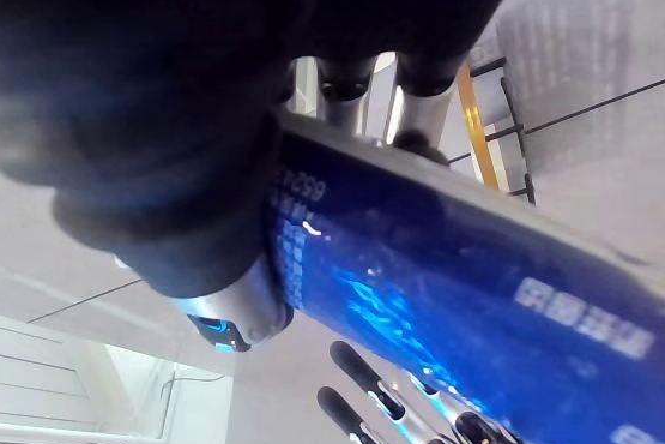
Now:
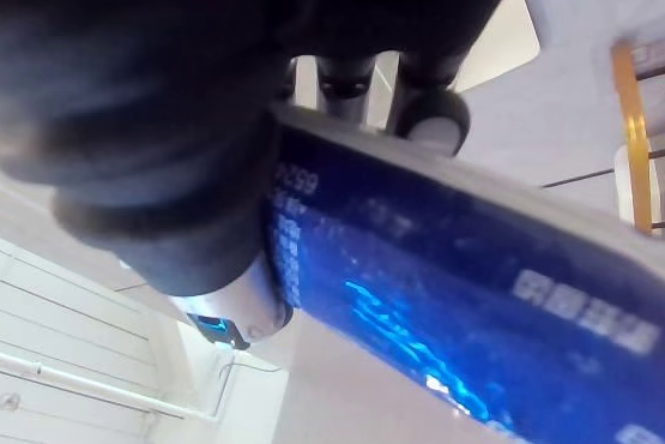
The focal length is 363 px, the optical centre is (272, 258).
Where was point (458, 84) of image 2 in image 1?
hidden
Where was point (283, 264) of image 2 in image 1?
moved
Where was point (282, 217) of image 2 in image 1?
moved
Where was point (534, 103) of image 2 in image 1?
hidden
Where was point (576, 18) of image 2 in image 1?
hidden
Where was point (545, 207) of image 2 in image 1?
moved
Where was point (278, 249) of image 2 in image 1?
moved
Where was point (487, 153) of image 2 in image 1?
hidden
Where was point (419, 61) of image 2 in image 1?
on the gripper
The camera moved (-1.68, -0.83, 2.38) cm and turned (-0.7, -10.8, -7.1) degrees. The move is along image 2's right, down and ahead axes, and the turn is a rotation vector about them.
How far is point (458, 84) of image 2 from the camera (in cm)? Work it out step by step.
Same point in image 1: hidden, so can't triangulate
Depth by eye: about 38.7 cm
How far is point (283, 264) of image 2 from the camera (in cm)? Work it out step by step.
Same point in image 1: it moved, so can't triangulate
Depth by eye: about 9.3 cm
